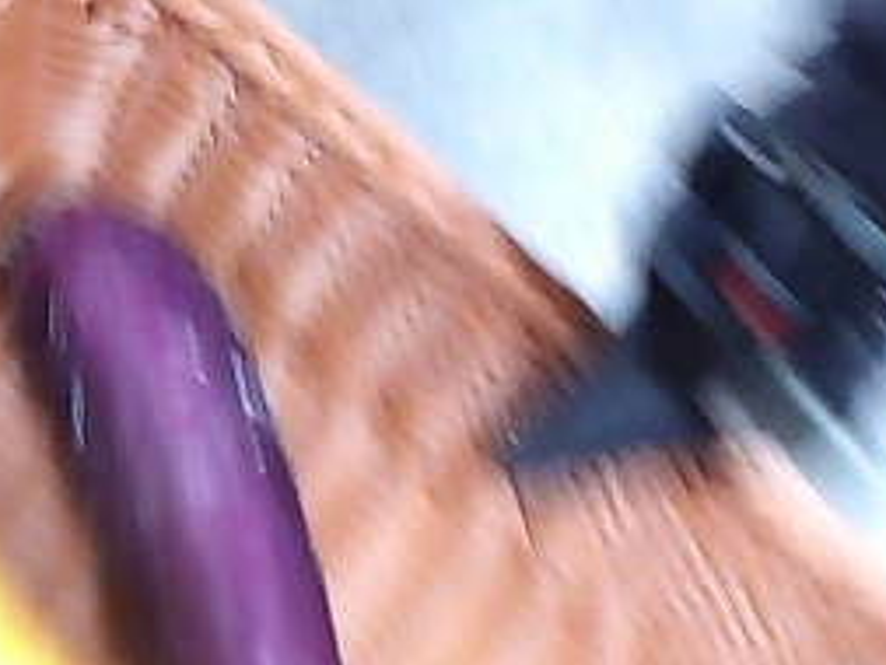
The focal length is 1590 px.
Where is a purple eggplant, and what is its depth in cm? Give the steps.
Position in the image: (131, 337)
Edges: (160, 651), (324, 592)
Apparent span = √((324 − 160)² + (651 − 592)²) = 174 px
Real span ≈ 3.7 cm
Depth = focal length × real span ÷ apparent span = 1590 × 3.7 ÷ 174 = 33.8 cm
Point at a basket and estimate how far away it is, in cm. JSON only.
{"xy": [614, 642], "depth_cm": 40.8}
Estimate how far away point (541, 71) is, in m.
0.530
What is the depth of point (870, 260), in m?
0.266
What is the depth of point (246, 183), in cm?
36.5
